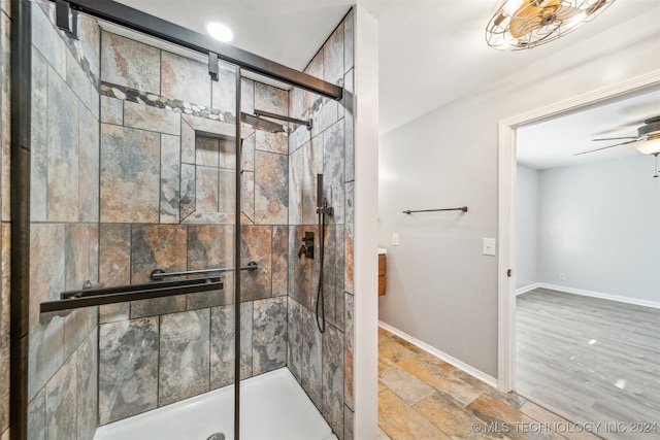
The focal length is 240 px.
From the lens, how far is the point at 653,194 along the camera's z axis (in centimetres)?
384

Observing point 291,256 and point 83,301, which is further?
point 291,256

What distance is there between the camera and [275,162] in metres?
1.99

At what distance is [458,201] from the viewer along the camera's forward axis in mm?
2197

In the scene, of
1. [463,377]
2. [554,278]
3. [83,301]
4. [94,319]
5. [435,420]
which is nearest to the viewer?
[83,301]

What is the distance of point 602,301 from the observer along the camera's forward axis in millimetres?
4172

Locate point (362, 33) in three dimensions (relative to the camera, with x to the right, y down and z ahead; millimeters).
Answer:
(179, -1030, 1307)

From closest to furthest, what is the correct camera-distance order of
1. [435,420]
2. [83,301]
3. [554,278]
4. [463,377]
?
[83,301] < [435,420] < [463,377] < [554,278]

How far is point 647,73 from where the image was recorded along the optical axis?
1.29 m

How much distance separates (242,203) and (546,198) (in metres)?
6.16

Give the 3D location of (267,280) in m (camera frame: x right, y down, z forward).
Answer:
(-0.52, 0.51, 1.98)

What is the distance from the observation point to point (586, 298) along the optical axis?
4348 millimetres

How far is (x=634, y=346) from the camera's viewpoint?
2539 mm

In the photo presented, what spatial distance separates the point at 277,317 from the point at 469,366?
1728 mm

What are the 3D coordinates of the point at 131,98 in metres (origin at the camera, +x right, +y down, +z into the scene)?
(-1.12, -0.69, 1.34)

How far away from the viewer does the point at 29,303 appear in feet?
2.67

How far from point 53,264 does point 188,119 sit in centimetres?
94

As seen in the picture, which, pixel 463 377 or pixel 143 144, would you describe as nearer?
pixel 143 144

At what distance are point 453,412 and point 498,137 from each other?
2.08 m

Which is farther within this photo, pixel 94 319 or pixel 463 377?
pixel 463 377

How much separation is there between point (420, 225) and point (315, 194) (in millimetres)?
1417

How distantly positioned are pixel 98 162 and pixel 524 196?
6.32m

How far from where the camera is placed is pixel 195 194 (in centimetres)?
143
